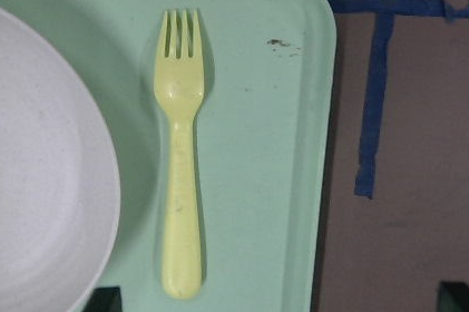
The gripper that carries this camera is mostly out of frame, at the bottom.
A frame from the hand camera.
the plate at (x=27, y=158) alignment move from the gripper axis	12.5 centimeters left and 2.0 centimeters up.
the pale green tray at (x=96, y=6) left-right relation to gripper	Left.
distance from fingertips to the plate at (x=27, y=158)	17.2 centimeters.
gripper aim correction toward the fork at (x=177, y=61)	4.3 centimeters left and 7.2 centimeters up.
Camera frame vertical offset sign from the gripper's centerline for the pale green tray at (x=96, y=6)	Up.
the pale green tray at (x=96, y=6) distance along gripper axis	11.0 centimeters.
